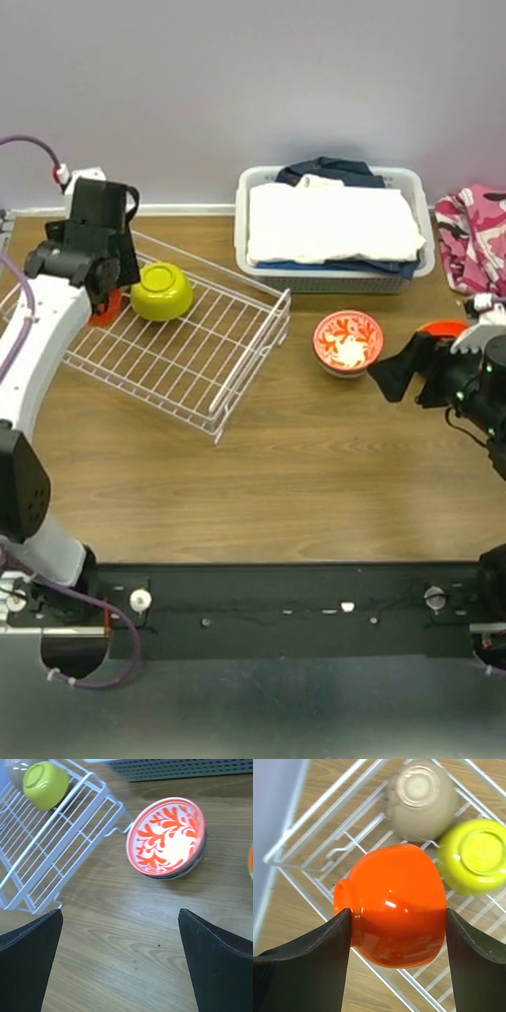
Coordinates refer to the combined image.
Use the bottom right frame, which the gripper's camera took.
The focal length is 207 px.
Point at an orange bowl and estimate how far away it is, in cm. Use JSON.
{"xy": [393, 891], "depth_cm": 13.1}
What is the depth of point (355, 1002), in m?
0.36
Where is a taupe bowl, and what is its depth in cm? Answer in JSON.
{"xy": [421, 801], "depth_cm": 25.8}
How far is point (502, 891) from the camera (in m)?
0.35
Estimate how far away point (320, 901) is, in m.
0.37
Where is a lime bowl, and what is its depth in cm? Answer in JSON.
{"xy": [478, 857], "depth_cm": 25.8}
